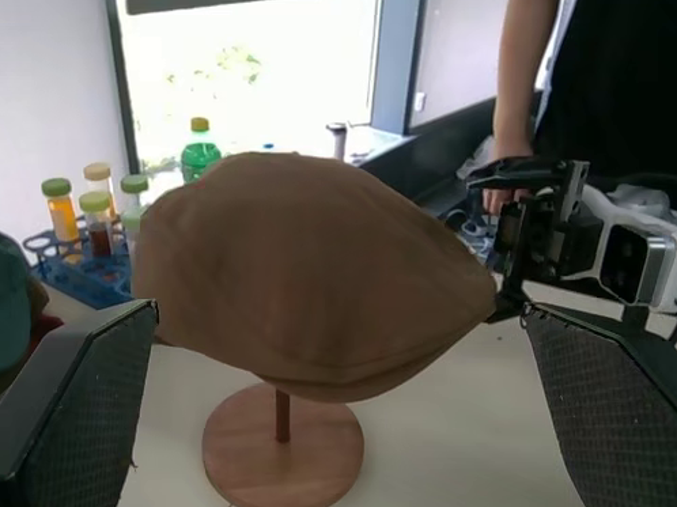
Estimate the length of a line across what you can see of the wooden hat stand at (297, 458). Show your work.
Real span: about 13.3 cm
Edge pixels: (204, 434), (358, 475)
Apparent span = sqrt((358 - 204)^2 + (475 - 434)^2) = 159 px
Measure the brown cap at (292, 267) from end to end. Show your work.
Real span: about 19.9 cm
Edge pixels: (150, 208), (459, 337)
Apparent span = sqrt((459 - 150)^2 + (337 - 208)^2) = 335 px
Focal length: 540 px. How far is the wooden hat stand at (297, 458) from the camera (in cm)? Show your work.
Distance = focal length * real span / apparent span = 540 * 13.3 / 159 = 45.2 cm
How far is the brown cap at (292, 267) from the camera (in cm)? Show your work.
Distance = focal length * real span / apparent span = 540 * 19.9 / 335 = 32.1 cm
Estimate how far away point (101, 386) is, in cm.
7.6
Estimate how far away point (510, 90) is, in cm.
83.2
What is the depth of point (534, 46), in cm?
80.7
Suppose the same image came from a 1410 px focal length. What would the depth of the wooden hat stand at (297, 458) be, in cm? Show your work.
Distance = focal length * real span / apparent span = 1410 * 13.3 / 159 = 117.9 cm
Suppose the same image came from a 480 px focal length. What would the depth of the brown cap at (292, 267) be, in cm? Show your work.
Distance = focal length * real span / apparent span = 480 * 19.9 / 335 = 28.5 cm
